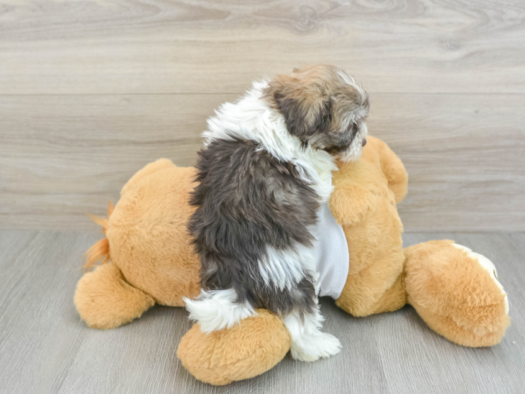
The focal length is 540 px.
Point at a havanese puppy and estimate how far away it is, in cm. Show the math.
Location: (272, 201)
Endpoints: (247, 316), (302, 69)
Size in the image = √((302 - 247)² + (316 - 69)²) = 253 px
Actual size ≈ 26.0 cm
Depth = focal length · actual size / size in the image = 540 · 26.0 / 253 = 55.5 cm
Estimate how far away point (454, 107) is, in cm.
76.6
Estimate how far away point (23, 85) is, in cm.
78.4
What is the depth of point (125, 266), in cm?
67.9
